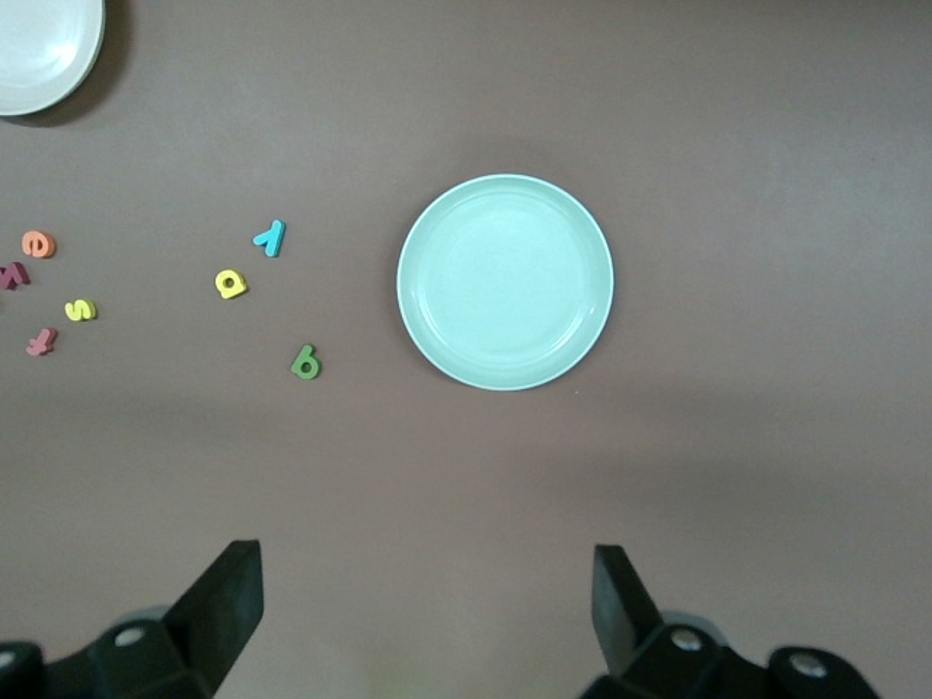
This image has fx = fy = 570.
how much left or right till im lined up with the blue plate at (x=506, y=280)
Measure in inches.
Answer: I'd say 1.9in right.
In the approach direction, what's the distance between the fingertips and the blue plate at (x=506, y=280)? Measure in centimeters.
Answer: Estimated 38.4cm.
